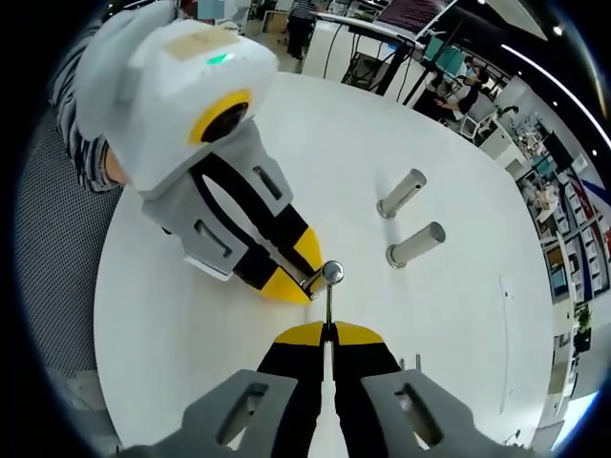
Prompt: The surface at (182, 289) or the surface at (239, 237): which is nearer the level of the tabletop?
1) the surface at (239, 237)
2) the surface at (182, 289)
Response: 2

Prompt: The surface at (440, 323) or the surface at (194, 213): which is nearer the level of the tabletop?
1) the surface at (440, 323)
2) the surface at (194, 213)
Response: 1

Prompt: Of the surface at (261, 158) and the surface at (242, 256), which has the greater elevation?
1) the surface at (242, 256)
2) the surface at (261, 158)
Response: 2

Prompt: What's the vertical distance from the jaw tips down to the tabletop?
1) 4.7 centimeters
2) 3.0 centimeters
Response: 2

